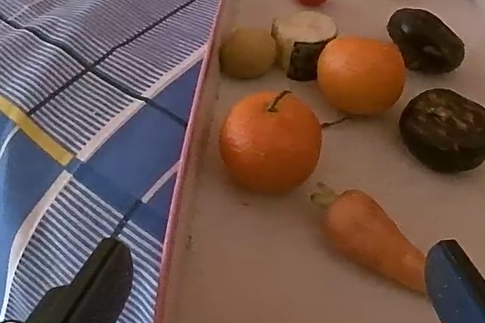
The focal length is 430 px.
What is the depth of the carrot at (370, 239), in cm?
15.8
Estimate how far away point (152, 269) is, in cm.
15.0
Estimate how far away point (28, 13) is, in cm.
24.6
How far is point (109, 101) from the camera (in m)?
0.200
